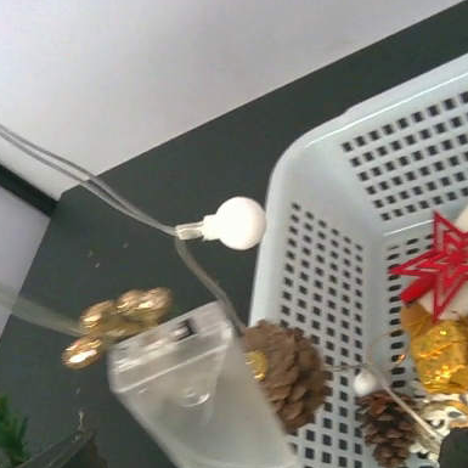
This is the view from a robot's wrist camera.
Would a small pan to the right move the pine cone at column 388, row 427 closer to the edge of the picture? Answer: No.
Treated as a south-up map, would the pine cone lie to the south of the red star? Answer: No.
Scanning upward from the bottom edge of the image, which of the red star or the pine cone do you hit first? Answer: The pine cone.
